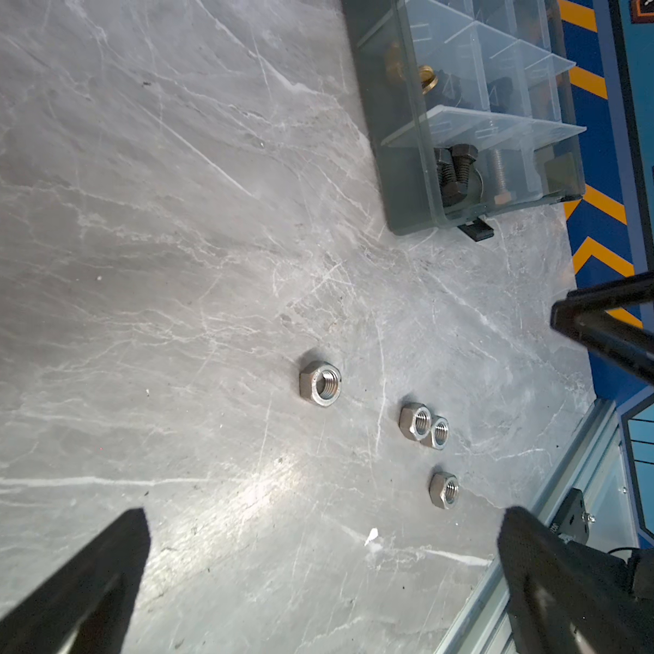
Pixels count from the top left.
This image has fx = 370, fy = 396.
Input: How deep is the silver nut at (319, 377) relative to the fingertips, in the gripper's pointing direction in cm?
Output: About 12.4 centimeters along the axis.
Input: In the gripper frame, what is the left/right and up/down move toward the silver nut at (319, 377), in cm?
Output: Go 0.5 centimeters to the left and 4.2 centimeters down.
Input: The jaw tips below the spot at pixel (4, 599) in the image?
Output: No.
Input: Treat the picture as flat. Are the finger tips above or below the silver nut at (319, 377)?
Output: The finger tips appear below the silver nut at (319, 377) in the picture.
